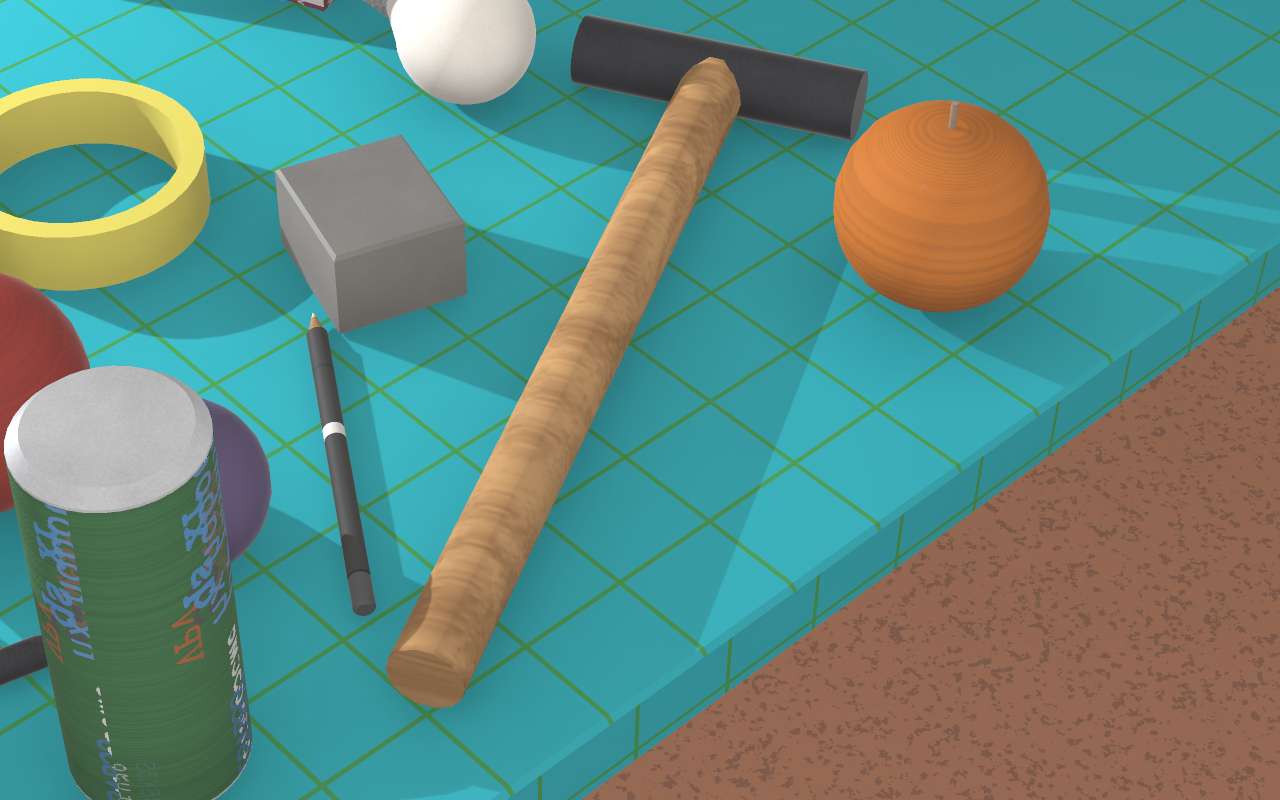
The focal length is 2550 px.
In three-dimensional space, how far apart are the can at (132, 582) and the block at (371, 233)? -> It's about 9.3 inches.
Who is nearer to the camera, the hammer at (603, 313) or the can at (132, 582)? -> The nearer one is the can.
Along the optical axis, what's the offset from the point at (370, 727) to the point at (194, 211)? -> I'd say 6.0 inches.
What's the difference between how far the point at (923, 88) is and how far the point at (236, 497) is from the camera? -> Something like 8.9 inches.
